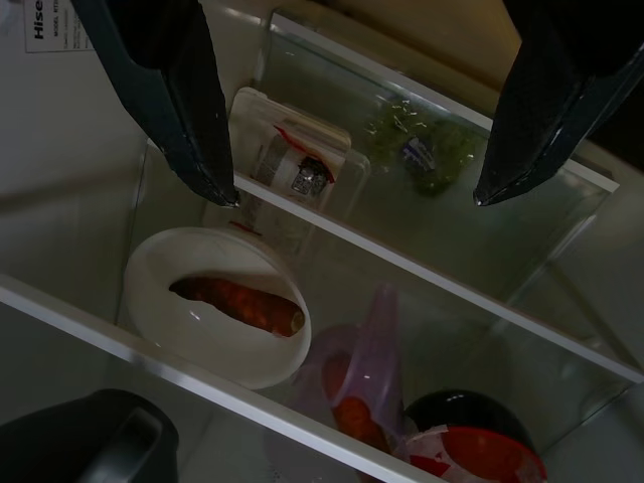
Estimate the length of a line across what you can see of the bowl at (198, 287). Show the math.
Physical size ≈ 14.3 cm
Edges: (131, 255), (309, 341)
Apparent size = √((309 − 131)² + (341 − 255)²) = 198 px
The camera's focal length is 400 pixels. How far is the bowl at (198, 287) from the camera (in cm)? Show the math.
Distance from the camera = focal length × physical size / apparent size = 400 × 14.3 / 198 = 28.9 cm
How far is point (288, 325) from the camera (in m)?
0.27
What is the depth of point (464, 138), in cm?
51.3
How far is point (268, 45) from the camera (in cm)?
43.2
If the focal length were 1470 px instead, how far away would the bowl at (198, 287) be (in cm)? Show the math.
Distance from the camera = focal length × physical size / apparent size = 1470 × 14.3 / 198 = 106.2 cm
